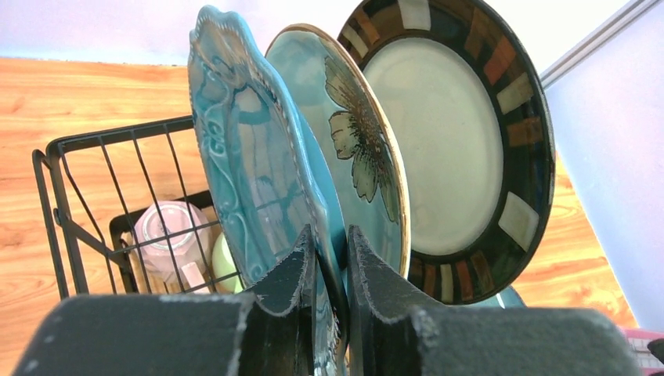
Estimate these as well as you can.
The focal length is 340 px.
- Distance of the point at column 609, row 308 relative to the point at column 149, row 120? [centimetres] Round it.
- 90 centimetres
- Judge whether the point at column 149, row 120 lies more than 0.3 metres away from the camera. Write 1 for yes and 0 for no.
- 1
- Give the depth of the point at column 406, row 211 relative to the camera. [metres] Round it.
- 0.15 metres
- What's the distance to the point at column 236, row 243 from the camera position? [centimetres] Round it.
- 26 centimetres
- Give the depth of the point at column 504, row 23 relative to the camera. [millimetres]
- 156 millimetres
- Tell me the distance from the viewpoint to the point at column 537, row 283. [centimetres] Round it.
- 63 centimetres
